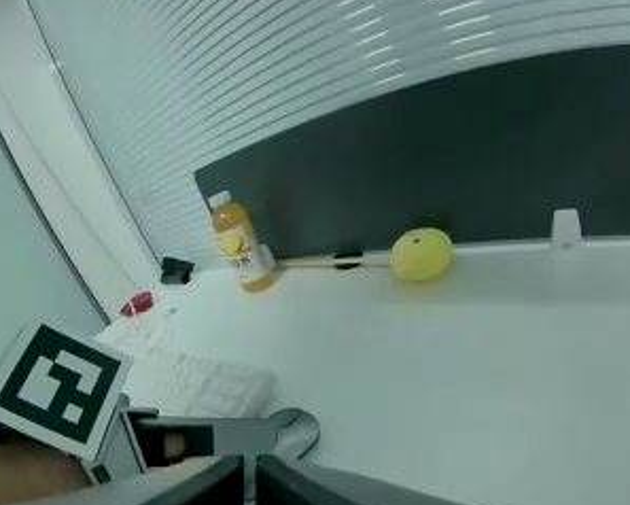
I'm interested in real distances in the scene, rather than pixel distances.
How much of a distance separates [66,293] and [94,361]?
161.0 centimetres

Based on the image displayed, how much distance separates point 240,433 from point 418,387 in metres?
0.18

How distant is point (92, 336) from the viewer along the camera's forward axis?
1376mm

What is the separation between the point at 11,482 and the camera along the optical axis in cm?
8.2

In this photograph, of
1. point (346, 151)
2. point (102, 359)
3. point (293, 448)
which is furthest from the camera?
point (346, 151)

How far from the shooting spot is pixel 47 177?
1.35 m

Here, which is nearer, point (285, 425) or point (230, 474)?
point (230, 474)

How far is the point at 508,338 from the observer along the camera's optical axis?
30.3cm

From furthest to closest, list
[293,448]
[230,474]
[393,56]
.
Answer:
[393,56] → [293,448] → [230,474]

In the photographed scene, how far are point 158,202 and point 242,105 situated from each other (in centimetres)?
36.3

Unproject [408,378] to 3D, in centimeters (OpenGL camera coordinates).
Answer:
(9.5, -12.0, -29.9)

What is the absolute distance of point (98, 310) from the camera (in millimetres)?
1421

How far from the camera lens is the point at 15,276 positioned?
3.629 feet

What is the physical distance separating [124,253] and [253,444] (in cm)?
196.9

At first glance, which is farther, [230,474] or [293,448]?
[293,448]

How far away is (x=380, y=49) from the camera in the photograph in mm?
401

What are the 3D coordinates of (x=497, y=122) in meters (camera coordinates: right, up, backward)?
(0.222, 0.162, -0.373)

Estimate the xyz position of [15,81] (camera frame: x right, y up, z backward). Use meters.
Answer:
(-1.399, 0.932, -1.113)

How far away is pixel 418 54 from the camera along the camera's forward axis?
0.39 meters

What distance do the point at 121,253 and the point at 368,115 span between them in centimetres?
184.5

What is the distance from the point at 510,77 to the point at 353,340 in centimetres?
36.1

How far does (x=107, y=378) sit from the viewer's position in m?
0.14

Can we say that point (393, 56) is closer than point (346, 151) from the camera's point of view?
Yes
